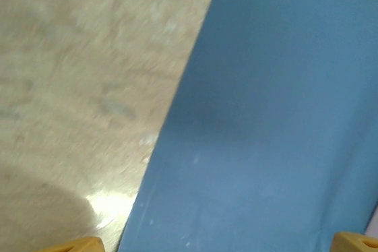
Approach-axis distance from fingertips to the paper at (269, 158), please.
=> Estimated 53 millimeters.
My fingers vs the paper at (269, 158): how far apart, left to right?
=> From here, 29 millimeters to the right.
